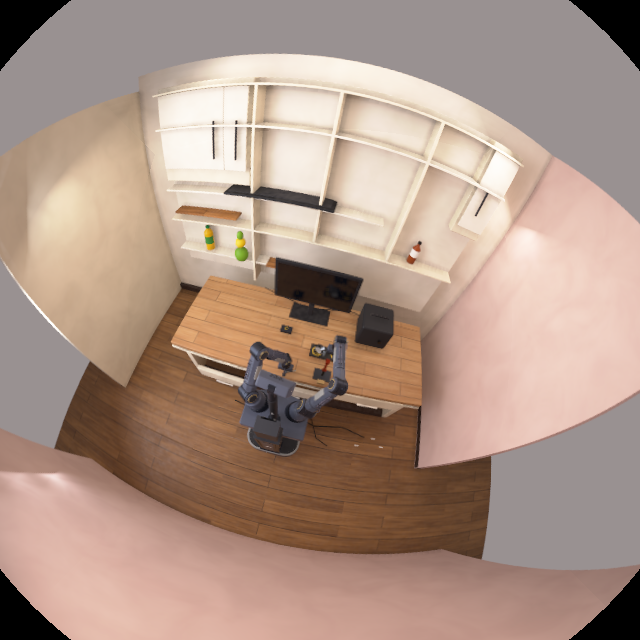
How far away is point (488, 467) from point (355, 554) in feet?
6.410

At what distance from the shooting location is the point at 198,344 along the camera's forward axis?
6.190 ft

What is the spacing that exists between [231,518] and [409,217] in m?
3.035

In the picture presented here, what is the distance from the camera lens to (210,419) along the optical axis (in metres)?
2.187

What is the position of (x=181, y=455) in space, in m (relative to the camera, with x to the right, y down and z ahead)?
(-1.380, 1.350, 1.903)

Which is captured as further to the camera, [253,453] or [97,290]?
[253,453]

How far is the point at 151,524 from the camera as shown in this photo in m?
1.002

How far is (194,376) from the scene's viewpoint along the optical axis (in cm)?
241.4

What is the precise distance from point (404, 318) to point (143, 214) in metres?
3.116

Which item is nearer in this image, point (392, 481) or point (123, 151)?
point (123, 151)

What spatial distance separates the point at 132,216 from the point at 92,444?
252.4 cm

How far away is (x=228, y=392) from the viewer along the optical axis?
2392 mm

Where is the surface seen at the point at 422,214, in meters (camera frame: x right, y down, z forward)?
(0.771, -0.793, 1.611)

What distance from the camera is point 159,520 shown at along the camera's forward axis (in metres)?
1.142

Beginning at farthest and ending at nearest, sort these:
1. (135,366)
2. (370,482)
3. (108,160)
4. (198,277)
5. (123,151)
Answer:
(198,277), (135,366), (370,482), (123,151), (108,160)

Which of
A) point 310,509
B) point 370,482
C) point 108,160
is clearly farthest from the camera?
point 370,482

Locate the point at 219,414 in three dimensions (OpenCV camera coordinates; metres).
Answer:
(-1.032, 0.971, 2.238)

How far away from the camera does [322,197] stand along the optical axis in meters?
1.544

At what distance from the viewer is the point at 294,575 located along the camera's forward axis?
97.1 centimetres

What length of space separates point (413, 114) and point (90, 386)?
4.119 m

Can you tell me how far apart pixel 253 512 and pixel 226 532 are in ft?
1.125

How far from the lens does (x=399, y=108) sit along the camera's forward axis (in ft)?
3.415

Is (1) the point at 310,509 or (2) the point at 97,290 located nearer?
(2) the point at 97,290
